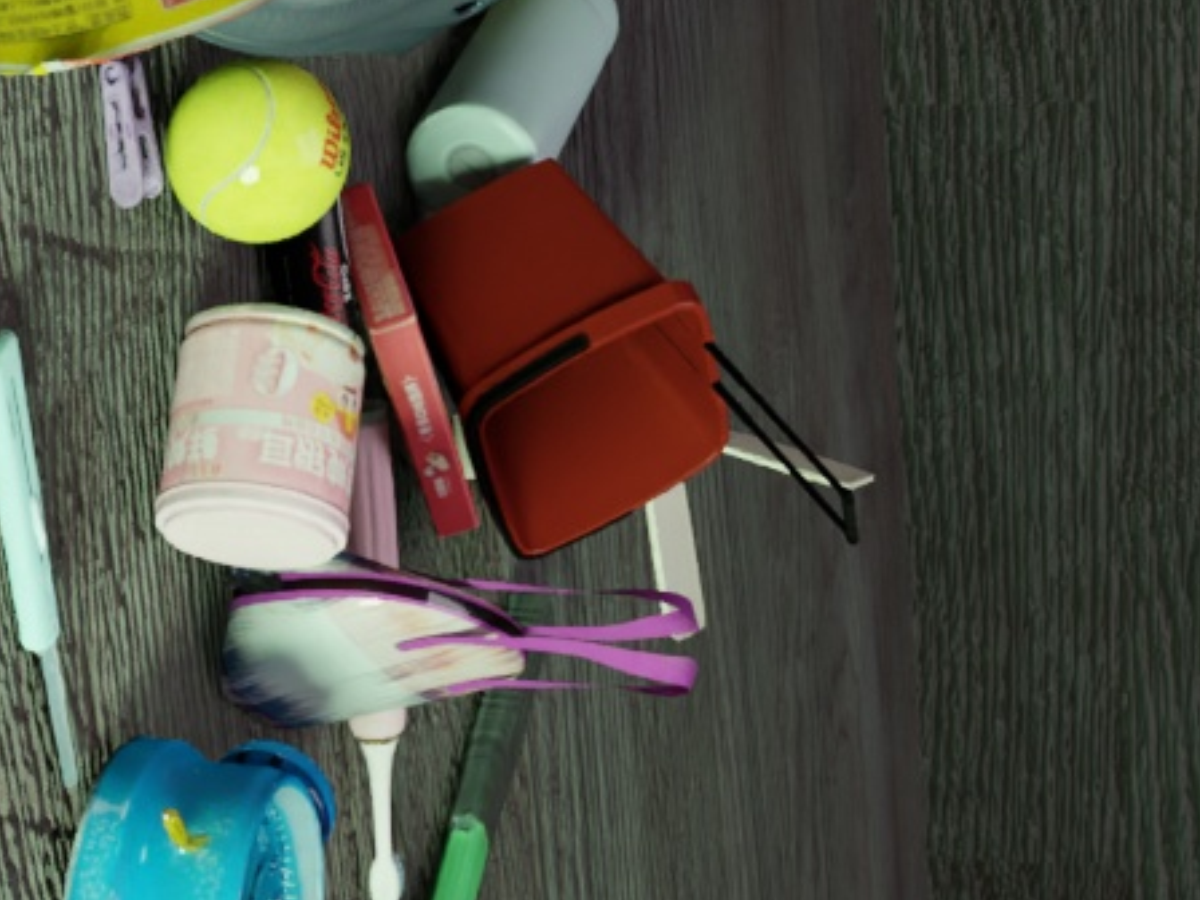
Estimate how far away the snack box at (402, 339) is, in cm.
104.1
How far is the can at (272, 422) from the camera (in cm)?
86.2
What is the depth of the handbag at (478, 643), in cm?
91.4
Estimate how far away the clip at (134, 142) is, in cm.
83.1
